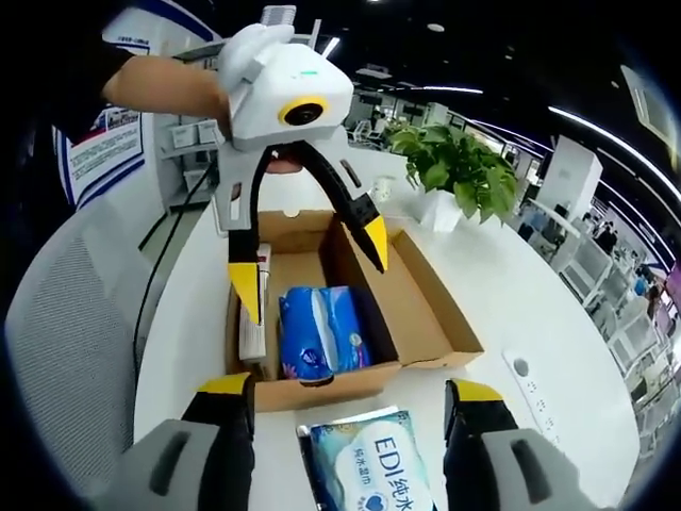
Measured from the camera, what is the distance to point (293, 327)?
240mm

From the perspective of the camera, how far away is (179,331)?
0.813ft

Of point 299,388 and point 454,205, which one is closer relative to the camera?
point 299,388

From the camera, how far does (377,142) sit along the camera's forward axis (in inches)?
178.77

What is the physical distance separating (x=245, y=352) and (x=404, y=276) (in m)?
0.297

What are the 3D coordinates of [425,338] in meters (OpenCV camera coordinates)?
(0.110, 0.093, 0.307)

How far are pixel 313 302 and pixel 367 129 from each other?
5.639 meters

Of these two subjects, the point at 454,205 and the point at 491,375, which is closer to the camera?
the point at 491,375

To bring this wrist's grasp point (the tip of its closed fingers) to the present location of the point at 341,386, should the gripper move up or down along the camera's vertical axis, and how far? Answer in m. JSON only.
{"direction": "down", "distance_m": 0.046}

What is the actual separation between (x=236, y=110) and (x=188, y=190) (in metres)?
2.686

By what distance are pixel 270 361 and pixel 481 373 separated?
30.6cm

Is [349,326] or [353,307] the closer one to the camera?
[349,326]

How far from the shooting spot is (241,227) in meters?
0.135

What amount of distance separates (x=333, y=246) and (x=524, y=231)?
4.058m

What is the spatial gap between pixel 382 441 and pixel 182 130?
8.392 ft

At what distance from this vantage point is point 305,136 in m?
0.137

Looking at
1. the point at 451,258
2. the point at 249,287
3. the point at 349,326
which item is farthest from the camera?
the point at 451,258

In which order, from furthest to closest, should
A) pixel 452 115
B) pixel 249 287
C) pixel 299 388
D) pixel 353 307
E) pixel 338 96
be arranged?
pixel 452 115, pixel 353 307, pixel 299 388, pixel 249 287, pixel 338 96

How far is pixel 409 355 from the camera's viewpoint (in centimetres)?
28.4

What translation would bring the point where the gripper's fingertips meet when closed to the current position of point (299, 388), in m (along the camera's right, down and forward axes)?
(-0.053, 0.039, 0.039)

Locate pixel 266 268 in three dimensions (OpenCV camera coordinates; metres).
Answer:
(-0.130, -0.009, 0.334)

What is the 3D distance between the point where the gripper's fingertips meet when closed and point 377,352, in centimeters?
10.4

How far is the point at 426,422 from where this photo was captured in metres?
0.220

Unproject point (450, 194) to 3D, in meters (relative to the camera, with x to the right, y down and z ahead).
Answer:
(0.260, -0.207, 0.513)

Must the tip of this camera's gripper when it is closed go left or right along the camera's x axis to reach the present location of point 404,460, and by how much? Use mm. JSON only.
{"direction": "right", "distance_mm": 35}

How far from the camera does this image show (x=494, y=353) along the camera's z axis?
30.9 centimetres

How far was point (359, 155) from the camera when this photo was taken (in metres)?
1.255
